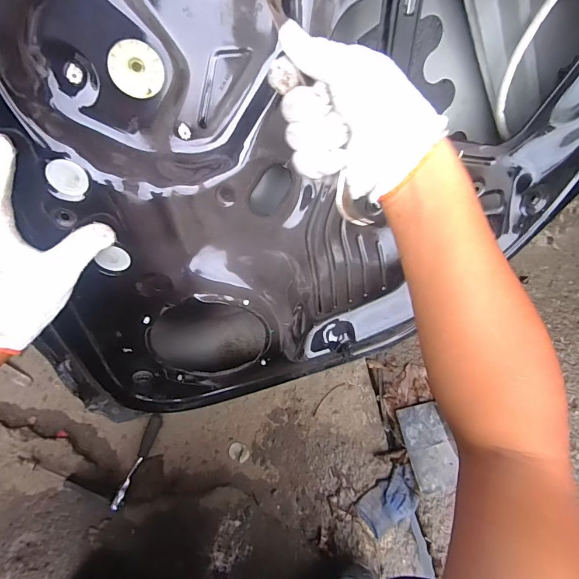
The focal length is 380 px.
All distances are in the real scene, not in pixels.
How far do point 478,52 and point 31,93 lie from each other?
48.4 cm

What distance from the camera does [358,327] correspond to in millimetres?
544

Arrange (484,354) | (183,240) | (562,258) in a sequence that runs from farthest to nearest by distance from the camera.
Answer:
(562,258) > (183,240) > (484,354)

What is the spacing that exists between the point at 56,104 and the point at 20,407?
584 millimetres

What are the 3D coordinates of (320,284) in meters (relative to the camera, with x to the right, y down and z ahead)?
(0.043, -0.006, 0.493)

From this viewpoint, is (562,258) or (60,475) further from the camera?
(562,258)

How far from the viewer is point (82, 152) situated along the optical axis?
1.047 feet

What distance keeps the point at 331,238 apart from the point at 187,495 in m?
0.484

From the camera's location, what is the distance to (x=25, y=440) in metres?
0.649

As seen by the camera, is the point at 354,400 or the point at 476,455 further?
the point at 354,400

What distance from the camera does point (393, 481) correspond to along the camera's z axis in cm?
62.8

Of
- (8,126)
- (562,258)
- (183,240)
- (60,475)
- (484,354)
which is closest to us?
(484,354)

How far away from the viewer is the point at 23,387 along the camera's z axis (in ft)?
2.247

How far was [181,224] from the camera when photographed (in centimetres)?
37.8

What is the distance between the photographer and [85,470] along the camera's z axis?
2.091ft

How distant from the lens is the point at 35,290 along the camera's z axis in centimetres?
34.3

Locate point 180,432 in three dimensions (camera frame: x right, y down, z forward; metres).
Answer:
(-0.184, 0.246, 0.661)

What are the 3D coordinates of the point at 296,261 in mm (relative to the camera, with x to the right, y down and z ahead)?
(11, -34, 463)

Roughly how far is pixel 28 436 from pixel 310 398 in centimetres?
47.2

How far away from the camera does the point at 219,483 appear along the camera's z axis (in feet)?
2.090

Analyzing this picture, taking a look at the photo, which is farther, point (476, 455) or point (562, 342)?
point (562, 342)

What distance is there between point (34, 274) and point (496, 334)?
0.376 meters

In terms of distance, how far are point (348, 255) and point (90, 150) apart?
301 mm
